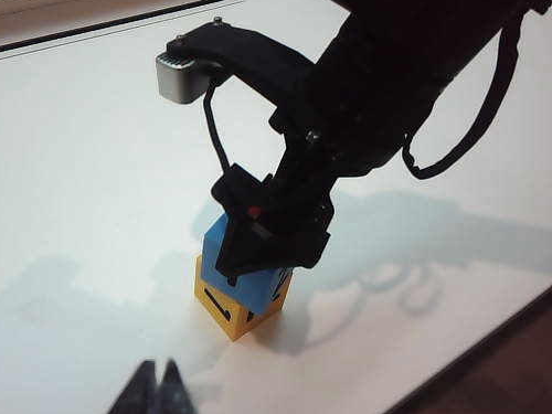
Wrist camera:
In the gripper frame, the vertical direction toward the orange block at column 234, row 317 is down.
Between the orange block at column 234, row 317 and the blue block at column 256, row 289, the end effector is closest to the blue block.
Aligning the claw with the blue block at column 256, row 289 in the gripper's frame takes 39 mm to the right and 140 mm down.
